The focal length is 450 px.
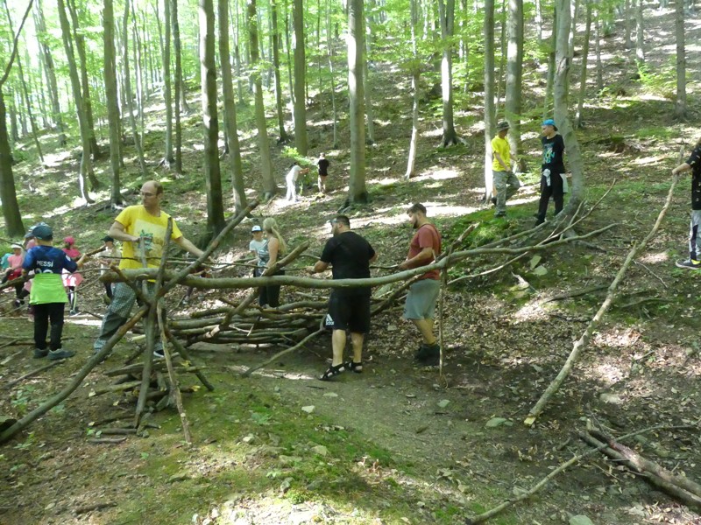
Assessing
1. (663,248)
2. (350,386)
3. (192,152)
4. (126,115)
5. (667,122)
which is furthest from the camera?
(126,115)

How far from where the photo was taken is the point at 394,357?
6.89 m

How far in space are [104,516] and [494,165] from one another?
8.48 metres

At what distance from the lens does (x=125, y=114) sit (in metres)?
41.2

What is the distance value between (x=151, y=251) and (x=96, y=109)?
27951 millimetres

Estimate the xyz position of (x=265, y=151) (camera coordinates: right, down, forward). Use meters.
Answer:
(-3.14, -4.07, 16.62)

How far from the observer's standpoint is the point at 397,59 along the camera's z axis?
1598cm

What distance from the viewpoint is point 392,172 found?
715 inches

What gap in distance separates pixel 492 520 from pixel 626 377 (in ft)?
10.1

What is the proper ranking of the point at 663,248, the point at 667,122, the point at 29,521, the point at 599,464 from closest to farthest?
the point at 29,521, the point at 599,464, the point at 663,248, the point at 667,122

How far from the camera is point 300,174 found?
1831 centimetres

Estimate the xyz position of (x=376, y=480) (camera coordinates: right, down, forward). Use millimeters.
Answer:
(201, 1701, 3521)

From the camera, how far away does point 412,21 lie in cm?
2141

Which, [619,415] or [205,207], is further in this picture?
[205,207]

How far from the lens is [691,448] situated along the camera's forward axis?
432cm

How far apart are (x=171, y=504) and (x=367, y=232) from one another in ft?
29.5

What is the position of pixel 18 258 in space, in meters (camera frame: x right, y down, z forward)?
(-6.93, -0.08, 9.45)

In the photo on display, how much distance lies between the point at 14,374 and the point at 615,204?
10440 mm

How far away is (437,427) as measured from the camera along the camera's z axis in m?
4.95

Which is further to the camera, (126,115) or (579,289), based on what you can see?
(126,115)

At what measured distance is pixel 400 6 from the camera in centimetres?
1939

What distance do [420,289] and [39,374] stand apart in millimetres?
4769
